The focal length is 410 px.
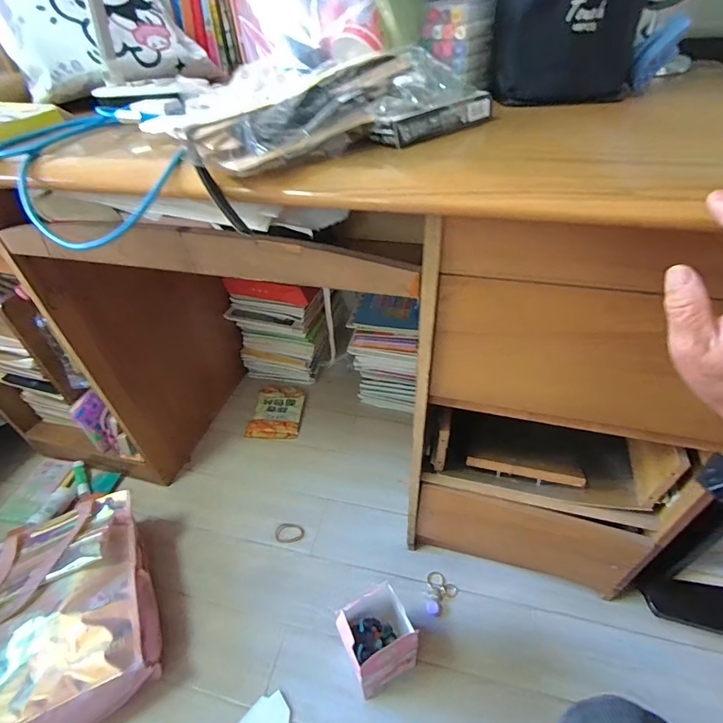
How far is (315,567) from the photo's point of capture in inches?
32.81

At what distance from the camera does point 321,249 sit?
0.447 metres

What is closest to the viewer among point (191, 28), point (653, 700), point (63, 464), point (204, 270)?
point (204, 270)

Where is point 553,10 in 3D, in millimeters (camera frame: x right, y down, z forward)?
(209, -382, 443)

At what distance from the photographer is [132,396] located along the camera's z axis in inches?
33.12

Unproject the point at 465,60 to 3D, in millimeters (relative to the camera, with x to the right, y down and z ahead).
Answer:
(125, -363, 492)

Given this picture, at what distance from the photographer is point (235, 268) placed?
0.486m

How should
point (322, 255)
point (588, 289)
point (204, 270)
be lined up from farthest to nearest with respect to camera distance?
point (204, 270), point (322, 255), point (588, 289)

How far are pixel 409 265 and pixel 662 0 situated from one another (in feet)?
1.939

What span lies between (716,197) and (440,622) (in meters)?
0.778

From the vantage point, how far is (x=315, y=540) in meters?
0.876

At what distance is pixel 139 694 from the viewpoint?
2.140 feet

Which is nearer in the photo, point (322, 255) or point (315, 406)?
point (322, 255)

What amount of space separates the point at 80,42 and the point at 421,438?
749 millimetres

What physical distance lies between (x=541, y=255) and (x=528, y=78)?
0.868 ft

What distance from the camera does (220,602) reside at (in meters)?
0.783

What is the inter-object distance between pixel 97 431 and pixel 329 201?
84.9cm

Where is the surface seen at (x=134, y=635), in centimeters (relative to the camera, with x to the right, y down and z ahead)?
(-36.2, 43.6, 64.8)

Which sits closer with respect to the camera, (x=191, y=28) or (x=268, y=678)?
(x=268, y=678)

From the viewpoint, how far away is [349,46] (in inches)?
19.68

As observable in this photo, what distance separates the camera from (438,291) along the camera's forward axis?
1.420 feet

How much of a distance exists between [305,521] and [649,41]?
0.984 m

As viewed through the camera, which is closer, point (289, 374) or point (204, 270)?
point (204, 270)
